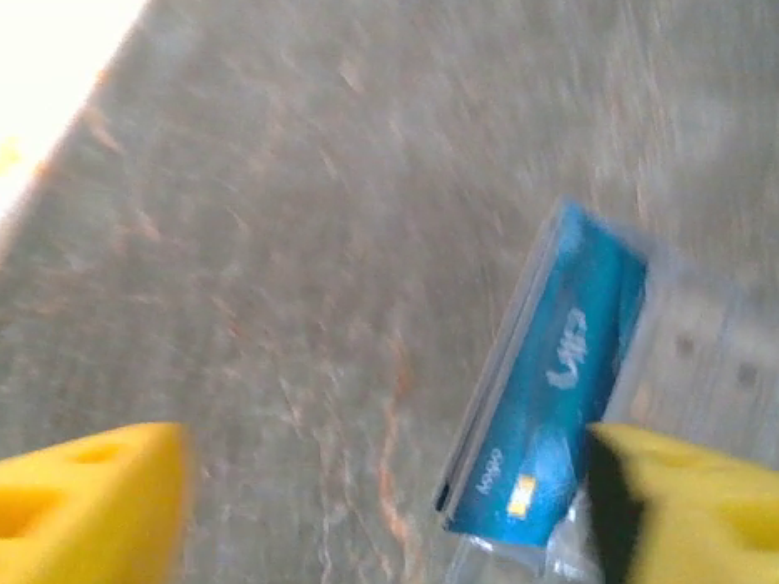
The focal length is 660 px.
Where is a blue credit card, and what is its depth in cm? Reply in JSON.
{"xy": [514, 471], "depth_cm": 18.1}
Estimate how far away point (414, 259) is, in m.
0.31
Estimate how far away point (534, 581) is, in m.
0.26
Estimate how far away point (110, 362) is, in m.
0.35
